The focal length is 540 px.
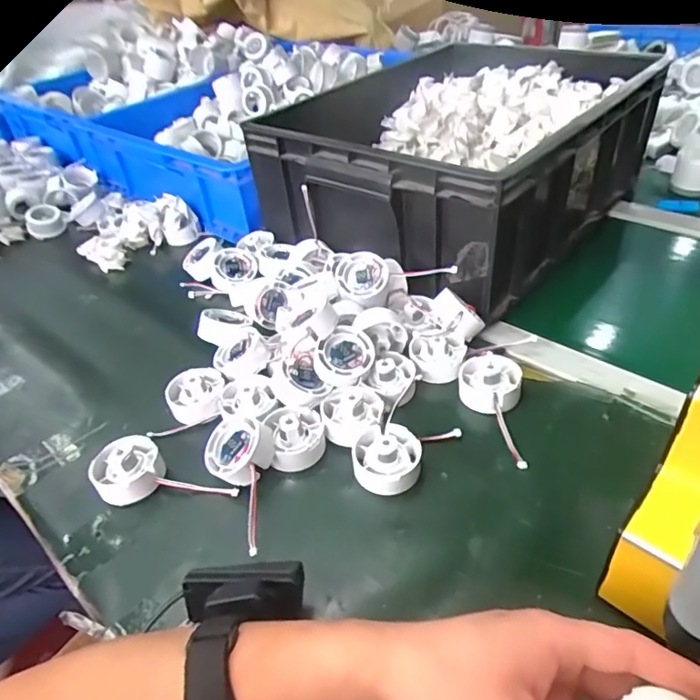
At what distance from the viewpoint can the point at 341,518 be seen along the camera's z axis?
41.4 centimetres

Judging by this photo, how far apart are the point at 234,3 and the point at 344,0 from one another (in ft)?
0.89

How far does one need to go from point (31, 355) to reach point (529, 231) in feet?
2.07

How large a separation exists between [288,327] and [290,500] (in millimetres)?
162

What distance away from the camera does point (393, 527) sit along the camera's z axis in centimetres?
40.4

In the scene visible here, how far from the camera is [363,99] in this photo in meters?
0.78

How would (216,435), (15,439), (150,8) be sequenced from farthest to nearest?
1. (150,8)
2. (15,439)
3. (216,435)

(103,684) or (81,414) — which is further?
(81,414)

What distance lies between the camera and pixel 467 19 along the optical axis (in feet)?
4.60

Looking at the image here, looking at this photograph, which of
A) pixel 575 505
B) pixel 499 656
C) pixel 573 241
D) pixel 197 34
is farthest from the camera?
pixel 197 34

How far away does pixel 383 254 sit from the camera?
60.3 centimetres

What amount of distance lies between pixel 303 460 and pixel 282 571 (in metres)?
0.13

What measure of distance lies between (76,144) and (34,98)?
0.20m

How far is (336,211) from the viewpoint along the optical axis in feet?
2.02

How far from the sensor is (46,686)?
0.941 ft

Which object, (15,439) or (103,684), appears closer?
(103,684)

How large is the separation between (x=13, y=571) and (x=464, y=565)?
0.67 metres

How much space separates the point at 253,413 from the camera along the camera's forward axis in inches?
18.72

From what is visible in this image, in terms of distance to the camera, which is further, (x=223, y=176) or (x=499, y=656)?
(x=223, y=176)

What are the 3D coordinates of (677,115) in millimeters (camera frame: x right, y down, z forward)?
(542, -388, 893)

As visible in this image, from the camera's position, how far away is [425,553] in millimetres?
378

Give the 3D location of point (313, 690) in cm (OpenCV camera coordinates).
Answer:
(-1.7, 16.1, 25.6)

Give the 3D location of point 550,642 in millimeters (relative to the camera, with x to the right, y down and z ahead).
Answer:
(91, 134, 247)
